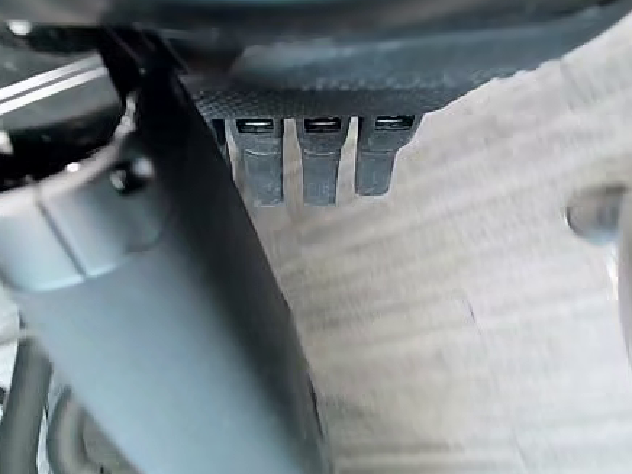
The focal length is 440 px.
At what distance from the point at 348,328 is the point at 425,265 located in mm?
166

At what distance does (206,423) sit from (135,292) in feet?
0.083

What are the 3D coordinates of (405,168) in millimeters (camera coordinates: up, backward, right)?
(103, -676, 135)

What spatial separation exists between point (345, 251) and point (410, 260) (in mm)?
110

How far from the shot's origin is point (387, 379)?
27.31 inches

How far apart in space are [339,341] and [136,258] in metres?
0.705

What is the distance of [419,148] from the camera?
2.182 ft

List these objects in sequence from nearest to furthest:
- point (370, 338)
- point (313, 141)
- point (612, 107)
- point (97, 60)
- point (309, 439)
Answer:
point (97, 60)
point (309, 439)
point (313, 141)
point (612, 107)
point (370, 338)

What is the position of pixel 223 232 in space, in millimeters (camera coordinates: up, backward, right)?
(1, -63, -14)

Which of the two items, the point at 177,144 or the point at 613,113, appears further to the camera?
the point at 613,113

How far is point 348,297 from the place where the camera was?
0.725m

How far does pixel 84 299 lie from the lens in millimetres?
53

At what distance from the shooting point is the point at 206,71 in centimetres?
6.6

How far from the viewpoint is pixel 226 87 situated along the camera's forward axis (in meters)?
0.074

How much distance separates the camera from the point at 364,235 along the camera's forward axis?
2.334 feet

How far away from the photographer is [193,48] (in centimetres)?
5.7

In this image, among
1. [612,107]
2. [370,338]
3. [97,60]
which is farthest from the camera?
[370,338]

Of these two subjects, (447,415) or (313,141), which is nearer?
(313,141)

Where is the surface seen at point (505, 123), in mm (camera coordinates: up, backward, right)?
(152, -607, 254)

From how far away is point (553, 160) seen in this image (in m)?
0.580

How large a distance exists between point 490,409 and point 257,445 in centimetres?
63.5

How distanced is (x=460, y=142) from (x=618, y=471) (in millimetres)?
456

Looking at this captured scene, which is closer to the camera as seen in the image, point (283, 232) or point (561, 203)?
point (561, 203)
